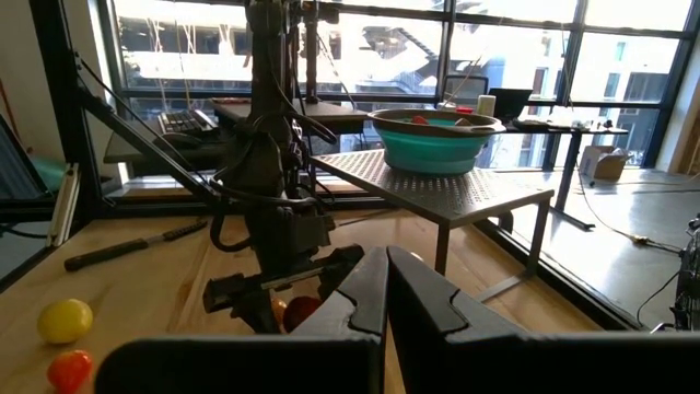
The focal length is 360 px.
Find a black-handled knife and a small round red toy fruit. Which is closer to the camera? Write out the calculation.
Black-handled knife: pixel (115, 251), depth ≈ 53.4 cm
Small round red toy fruit: pixel (302, 306), depth ≈ 35.9 cm
Comparison: 35.9 < 53.4
Closer: small round red toy fruit
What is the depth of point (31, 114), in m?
2.856
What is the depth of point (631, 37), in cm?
381.5
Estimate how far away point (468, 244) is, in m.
0.629
